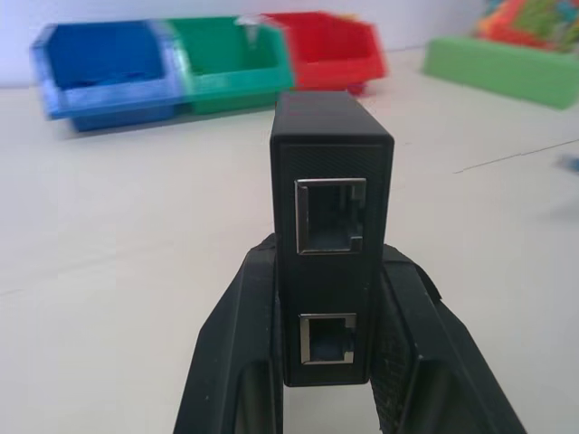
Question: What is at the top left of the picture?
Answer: It is a blue plastic bin.

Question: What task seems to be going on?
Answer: The gripper seems to be picking up or moving a small object, perhaps to sort it into a bin.

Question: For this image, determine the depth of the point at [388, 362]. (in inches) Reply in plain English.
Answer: Somewhere near 2.7 inches.

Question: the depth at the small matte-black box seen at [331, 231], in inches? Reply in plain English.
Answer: Depth: 2.7 inches.

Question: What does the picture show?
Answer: A black gripper holds a black rectangular block with two metal-rimmed square openings above a pale table, with colored bins blurred in the background.

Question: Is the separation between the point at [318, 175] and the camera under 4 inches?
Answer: yes

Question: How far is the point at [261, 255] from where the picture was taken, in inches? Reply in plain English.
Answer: Maybe 3.1 inches.

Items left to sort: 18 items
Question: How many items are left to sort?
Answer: There are 18 items left to sort.

